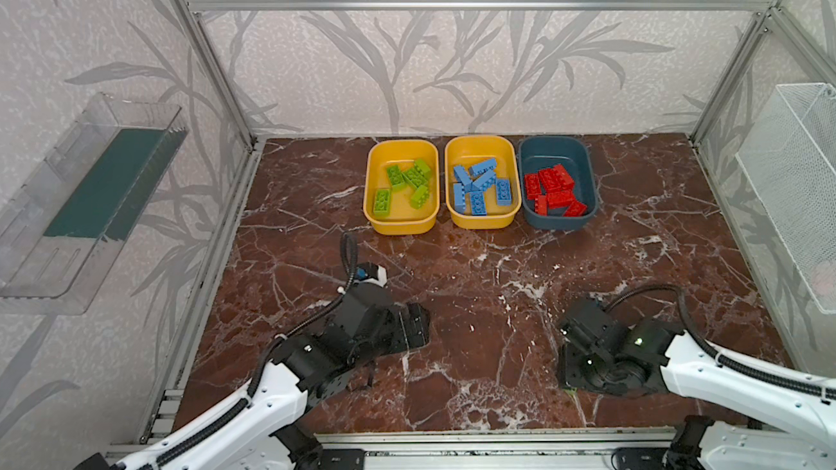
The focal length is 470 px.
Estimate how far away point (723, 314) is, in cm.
93.1
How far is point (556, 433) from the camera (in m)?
0.816
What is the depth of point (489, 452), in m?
0.785
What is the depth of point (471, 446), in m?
0.785
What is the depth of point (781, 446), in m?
0.552
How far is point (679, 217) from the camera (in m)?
1.076
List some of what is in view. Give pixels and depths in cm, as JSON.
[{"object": "teal plastic bin", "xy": [580, 166], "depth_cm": 113.7}]
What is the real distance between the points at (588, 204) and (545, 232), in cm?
11.5
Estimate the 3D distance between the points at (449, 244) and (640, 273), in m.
0.405
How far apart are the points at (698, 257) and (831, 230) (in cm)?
25.0
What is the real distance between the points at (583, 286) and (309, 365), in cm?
59.0
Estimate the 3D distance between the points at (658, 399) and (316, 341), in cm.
60.4
